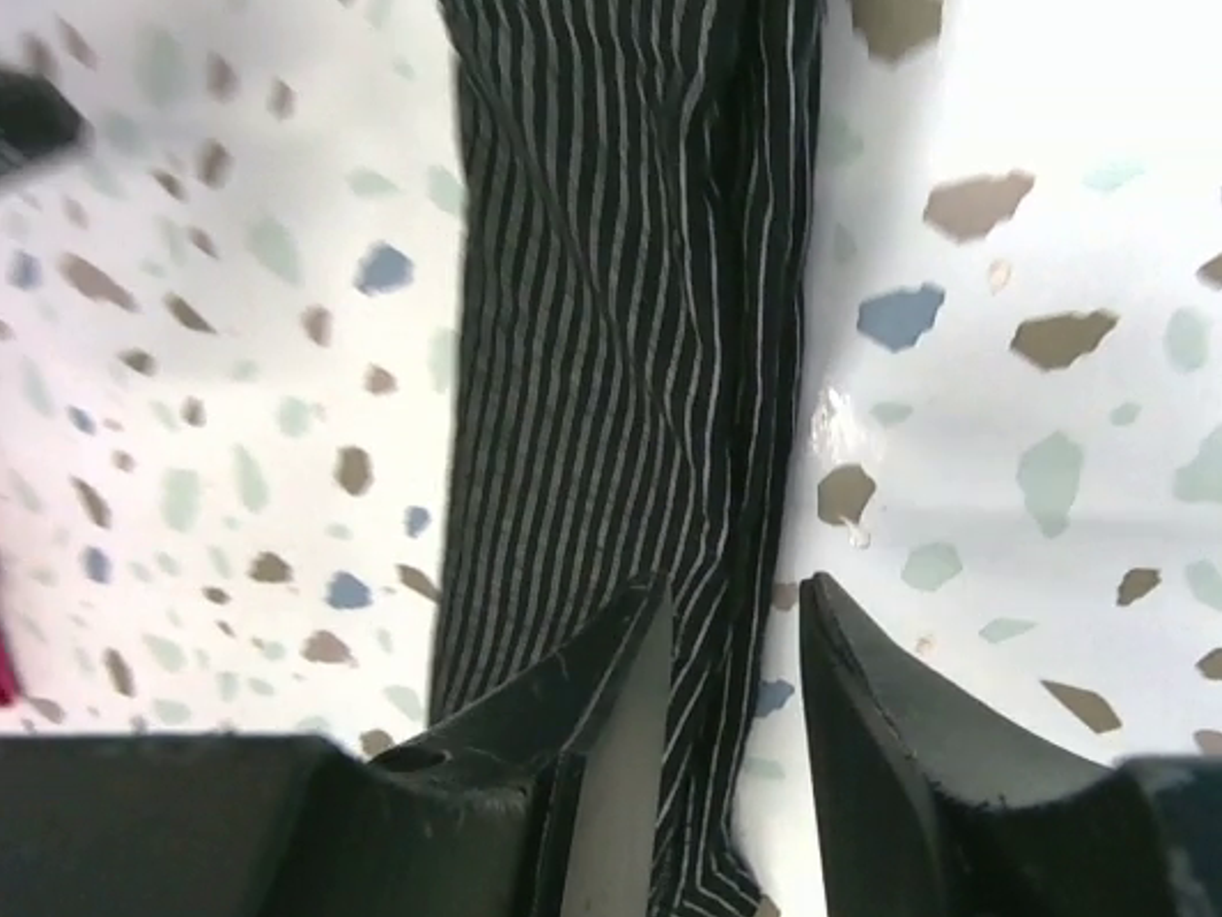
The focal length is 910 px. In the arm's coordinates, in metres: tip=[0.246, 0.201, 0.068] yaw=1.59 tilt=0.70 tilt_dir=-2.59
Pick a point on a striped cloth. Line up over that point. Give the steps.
Striped cloth: pixel (637, 54)
Where the gripper would land: (840, 490)
Offset right in the image ~ -0.039 m
Offset up in the image ~ 0.090 m
Image right, in the arm's axes = (cos(yaw), sin(yaw)) = (cos(1.59), sin(1.59)) = (-0.019, 1.000)
Image up, in the arm's axes = (-sin(yaw), cos(yaw)) = (-1.000, -0.019)
Move = offset right * image right + offset up * image up = -0.039 * (-0.019, 1.000) + 0.090 * (-1.000, -0.019) = (-0.089, -0.041) m
Target = tip + move = (0.246, 0.201) + (-0.089, -0.041) = (0.157, 0.160) m
Distance to move = sqrt((-0.089)**2 + (-0.041)**2) = 0.098 m
Already lined up (within 0.02 m)? 0.098 >= 0.02, so no
